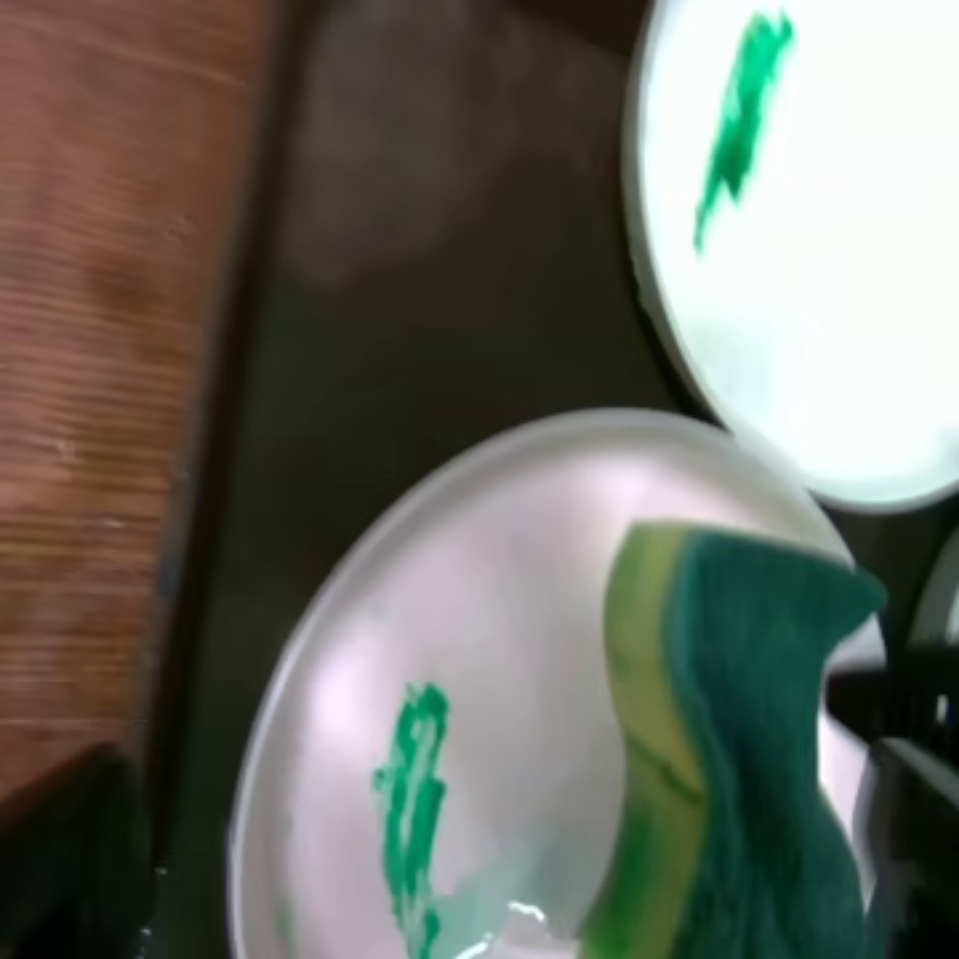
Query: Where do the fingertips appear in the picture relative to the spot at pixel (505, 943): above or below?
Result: above
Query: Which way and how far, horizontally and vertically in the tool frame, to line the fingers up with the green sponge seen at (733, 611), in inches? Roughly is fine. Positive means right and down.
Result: (+2, +2)
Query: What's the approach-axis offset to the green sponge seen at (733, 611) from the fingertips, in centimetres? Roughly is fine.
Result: 10
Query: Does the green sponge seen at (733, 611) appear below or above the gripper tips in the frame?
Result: above
